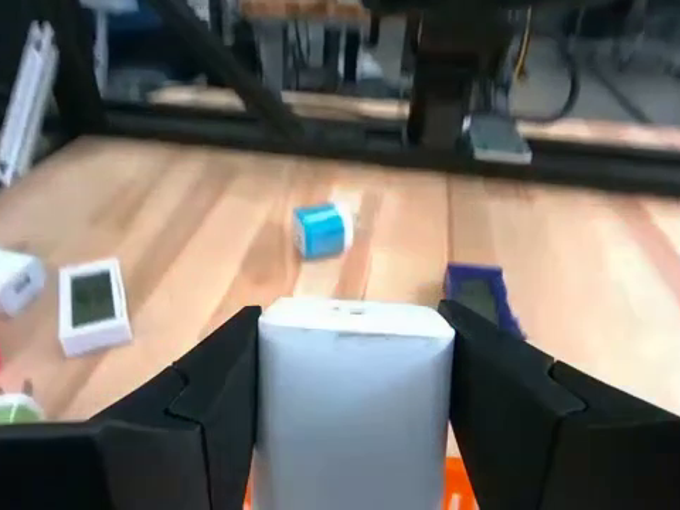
Depth reading at point column 227, row 374?
73 mm
If you stretched a string from point column 414, row 428 straight to the white block seen at column 356, row 397, how long would it be?
13 mm
Looking at this photo, what's the depth of the white block seen at column 356, row 397?
91 mm
Camera-to-point column 414, row 428 range?
92 mm
